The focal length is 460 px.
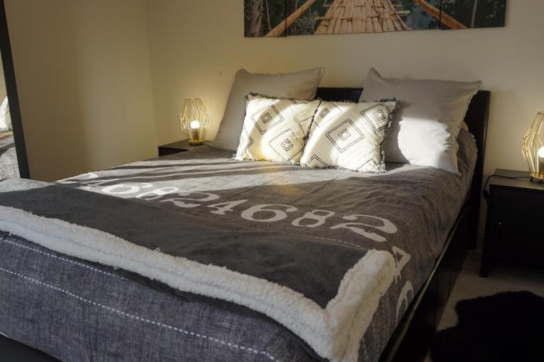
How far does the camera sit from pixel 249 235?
1.22 meters

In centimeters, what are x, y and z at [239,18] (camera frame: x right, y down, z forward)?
(-24, -119, 333)

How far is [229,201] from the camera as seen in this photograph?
179 cm

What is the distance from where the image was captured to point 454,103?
2.33 m

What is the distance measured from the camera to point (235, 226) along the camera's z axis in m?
1.44

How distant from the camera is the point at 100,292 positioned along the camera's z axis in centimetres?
111

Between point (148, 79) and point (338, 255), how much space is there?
3.20 metres

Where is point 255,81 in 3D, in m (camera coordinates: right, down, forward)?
(-0.11, -0.63, 2.87)

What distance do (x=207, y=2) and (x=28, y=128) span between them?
1560 millimetres

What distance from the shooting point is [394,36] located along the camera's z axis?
2.77m

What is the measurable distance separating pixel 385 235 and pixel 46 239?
978 mm

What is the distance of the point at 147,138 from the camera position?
3.92m

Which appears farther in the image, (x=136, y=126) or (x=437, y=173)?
(x=136, y=126)

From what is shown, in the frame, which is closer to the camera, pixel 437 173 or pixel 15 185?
pixel 15 185

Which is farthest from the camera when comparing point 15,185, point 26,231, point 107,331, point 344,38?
point 344,38

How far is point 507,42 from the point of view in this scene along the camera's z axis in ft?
8.14

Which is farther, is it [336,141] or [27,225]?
[336,141]

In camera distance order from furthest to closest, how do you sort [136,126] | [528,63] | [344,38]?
[136,126], [344,38], [528,63]

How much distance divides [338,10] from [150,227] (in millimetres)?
2176

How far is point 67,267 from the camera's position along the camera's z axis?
1189 mm

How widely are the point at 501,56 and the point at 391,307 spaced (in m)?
1.90

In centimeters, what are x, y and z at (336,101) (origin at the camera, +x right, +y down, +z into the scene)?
(35, -43, 246)

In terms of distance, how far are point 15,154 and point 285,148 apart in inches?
65.7
